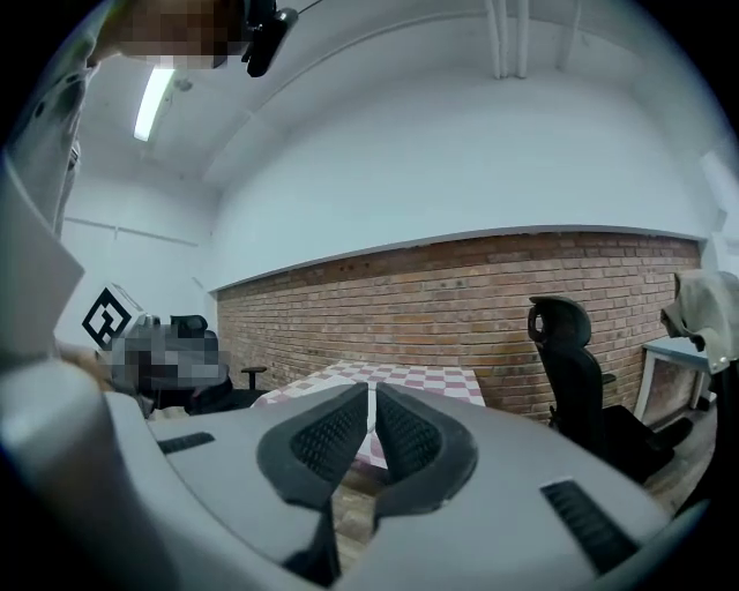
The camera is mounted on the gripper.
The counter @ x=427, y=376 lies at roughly 76.7 cm from the camera.
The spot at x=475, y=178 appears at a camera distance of 71.8 cm.
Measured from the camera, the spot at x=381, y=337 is 102.6 cm away.
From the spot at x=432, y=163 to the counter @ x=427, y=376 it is 112.7 cm.
